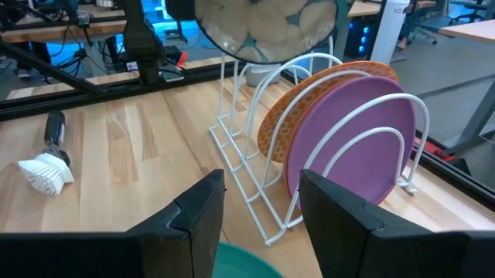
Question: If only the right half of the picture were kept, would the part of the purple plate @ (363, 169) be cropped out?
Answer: no

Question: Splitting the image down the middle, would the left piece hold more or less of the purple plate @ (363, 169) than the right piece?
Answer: less

